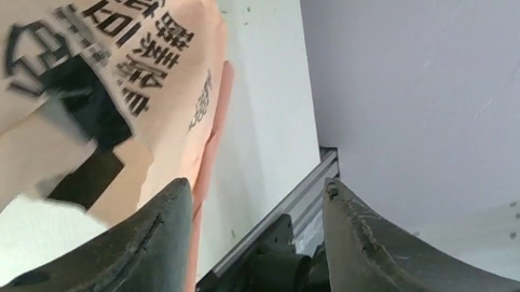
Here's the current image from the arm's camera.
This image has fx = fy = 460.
Operator question: is the bag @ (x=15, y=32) to the gripper's left in this view? Yes or no?
Answer: Yes.
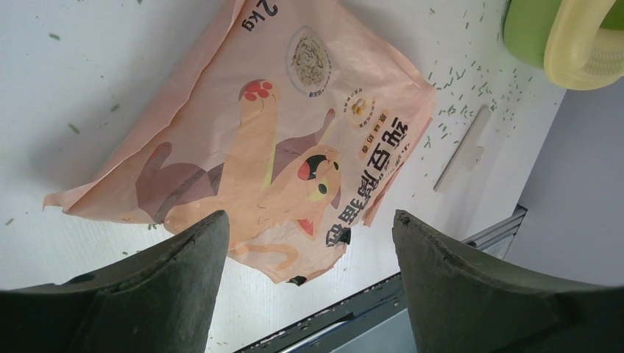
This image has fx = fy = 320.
Operator question: is the bag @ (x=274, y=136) to the gripper's left in this view? Yes or no?
Answer: Yes.
